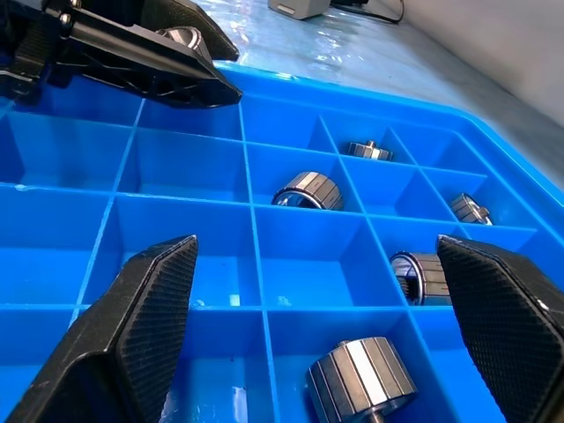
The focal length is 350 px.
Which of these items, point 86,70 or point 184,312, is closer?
point 184,312

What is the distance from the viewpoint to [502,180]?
21.9 cm

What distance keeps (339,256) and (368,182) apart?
56 mm

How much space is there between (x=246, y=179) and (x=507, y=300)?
116 mm

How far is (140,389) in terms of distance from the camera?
0.063 meters

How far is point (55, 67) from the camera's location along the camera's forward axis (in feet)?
0.425

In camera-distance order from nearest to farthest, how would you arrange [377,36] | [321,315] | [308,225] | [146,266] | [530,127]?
[146,266], [321,315], [308,225], [530,127], [377,36]

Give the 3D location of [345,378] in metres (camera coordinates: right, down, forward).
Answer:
(0.021, 0.053, 0.111)

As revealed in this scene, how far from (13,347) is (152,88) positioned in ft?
0.335

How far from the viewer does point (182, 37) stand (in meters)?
0.166

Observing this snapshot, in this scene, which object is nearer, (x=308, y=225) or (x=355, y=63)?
(x=308, y=225)

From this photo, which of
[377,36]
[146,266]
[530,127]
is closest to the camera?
[146,266]

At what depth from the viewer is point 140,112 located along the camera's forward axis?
0.175 m

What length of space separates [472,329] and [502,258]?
0.064 feet

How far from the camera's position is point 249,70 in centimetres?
20.4

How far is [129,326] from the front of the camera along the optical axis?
0.197ft

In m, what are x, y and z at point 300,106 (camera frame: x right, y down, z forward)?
(0.013, -0.067, 0.217)

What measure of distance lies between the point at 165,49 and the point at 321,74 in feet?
0.970

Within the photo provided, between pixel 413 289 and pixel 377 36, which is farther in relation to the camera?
pixel 377 36

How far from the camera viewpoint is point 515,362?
6.9cm

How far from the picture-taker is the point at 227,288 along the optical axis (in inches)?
6.00

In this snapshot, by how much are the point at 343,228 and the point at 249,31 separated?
39.7cm

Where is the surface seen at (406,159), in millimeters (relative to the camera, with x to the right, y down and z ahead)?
(81, -35, 221)
